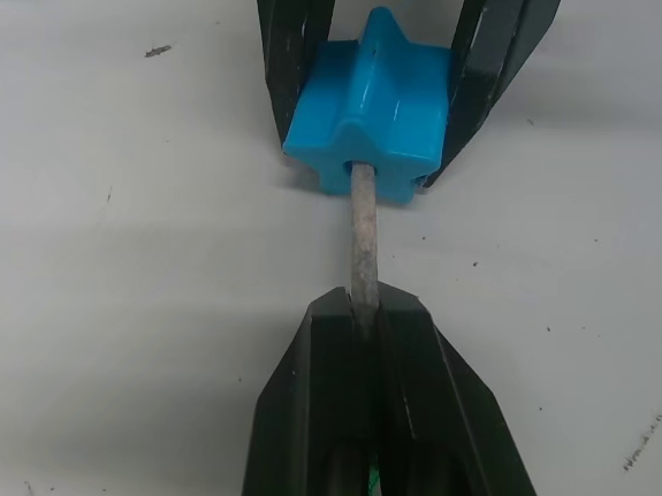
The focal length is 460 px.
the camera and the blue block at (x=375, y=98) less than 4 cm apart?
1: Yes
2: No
2
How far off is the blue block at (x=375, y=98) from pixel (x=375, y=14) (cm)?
2.1 cm
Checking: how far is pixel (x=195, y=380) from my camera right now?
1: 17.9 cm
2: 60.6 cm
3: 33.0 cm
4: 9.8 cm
4
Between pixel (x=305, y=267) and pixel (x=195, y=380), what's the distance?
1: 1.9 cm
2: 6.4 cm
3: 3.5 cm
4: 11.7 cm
3
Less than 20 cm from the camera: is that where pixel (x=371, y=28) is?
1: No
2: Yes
2
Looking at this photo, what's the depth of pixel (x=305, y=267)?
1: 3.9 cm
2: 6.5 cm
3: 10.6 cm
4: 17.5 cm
3
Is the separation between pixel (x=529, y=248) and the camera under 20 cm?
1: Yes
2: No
1
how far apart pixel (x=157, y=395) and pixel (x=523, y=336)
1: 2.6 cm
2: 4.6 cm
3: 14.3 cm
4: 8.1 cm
4
